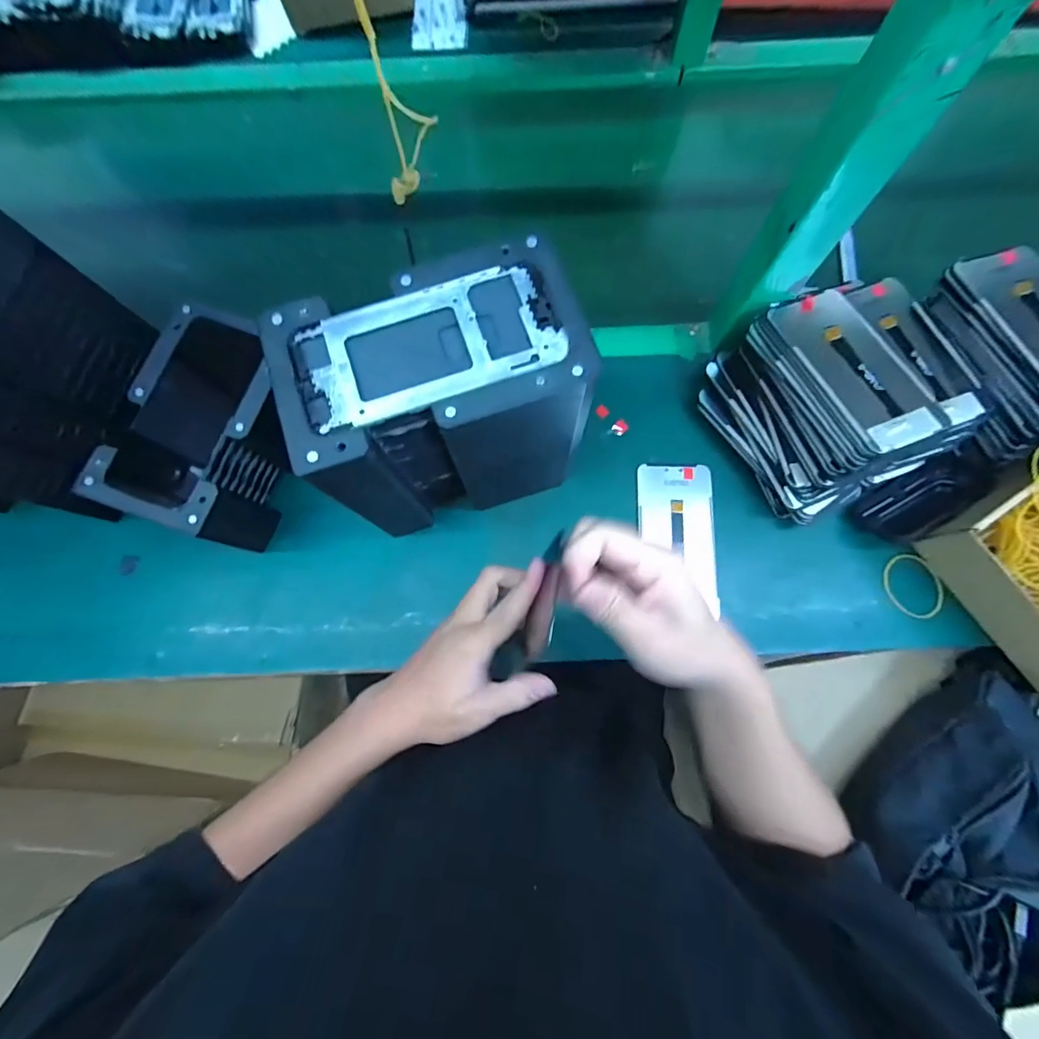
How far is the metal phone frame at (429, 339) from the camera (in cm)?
27.9
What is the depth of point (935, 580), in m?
0.428
